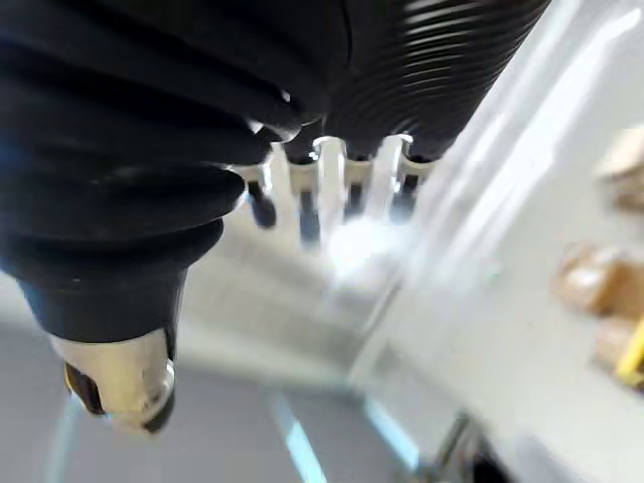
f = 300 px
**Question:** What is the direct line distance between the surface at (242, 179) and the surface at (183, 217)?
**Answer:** Somewhere around 0.8 inches.

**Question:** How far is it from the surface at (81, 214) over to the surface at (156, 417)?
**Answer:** Just about 3.1 inches.

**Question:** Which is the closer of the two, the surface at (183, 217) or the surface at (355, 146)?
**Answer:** The surface at (183, 217) is nearer the lens.

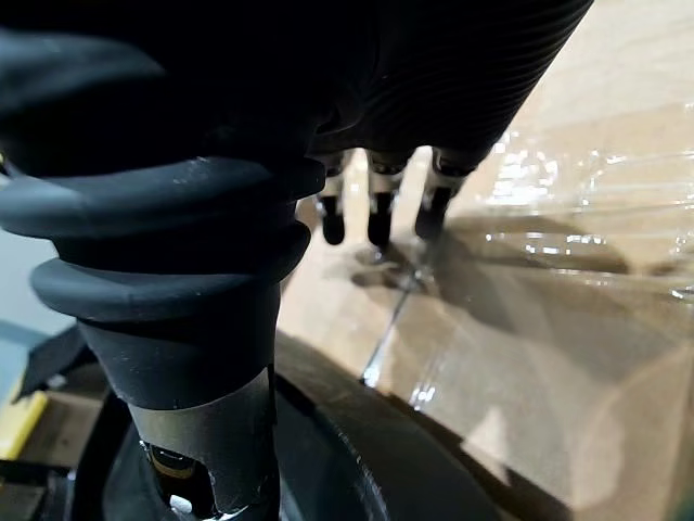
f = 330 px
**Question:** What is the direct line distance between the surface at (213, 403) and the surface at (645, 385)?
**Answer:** Somewhere around 5.4 inches.

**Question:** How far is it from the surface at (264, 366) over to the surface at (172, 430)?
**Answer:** Just about 0.9 inches.

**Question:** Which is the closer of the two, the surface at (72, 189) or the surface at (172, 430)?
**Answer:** The surface at (72, 189) is nearer the lens.

